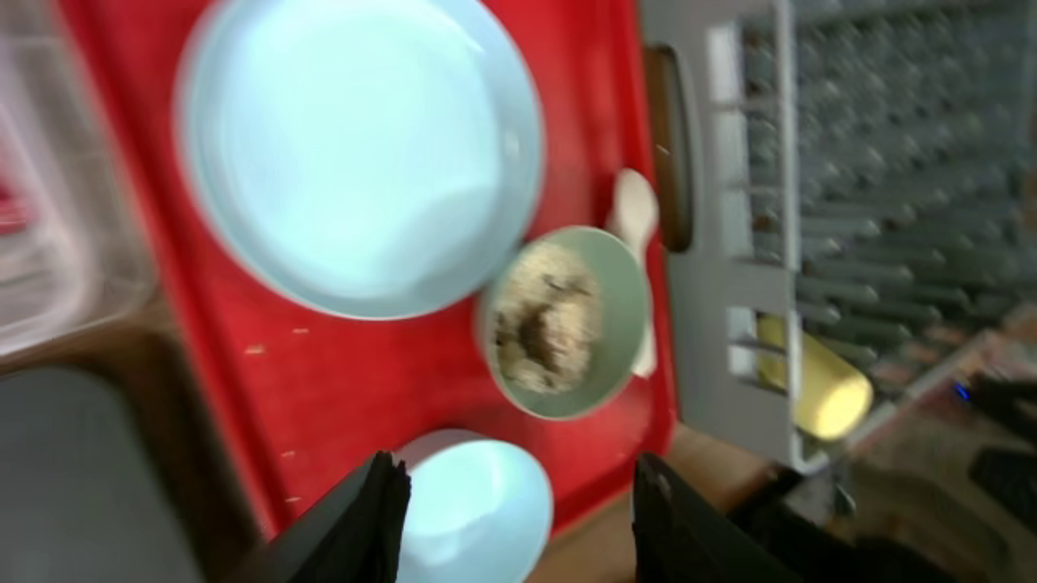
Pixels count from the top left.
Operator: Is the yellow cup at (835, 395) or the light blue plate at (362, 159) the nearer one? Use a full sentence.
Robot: Weighing the yellow cup at (835, 395) against the light blue plate at (362, 159) for camera distance, the nearer is the light blue plate.
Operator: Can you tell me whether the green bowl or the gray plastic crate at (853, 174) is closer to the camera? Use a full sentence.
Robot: Of the green bowl and the gray plastic crate at (853, 174), nearest the camera position is the green bowl.
